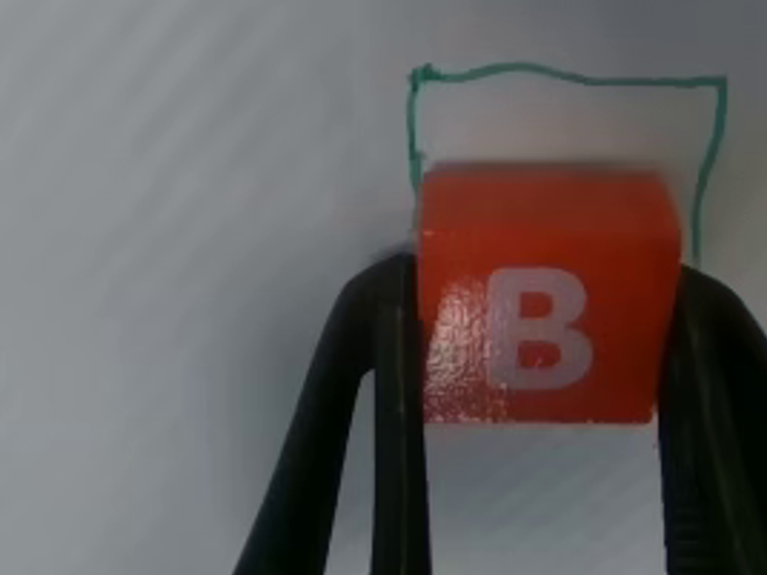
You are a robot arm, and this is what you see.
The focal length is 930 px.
### Does the block at x=548, y=241 measure less than 5 cm from side to side?
yes

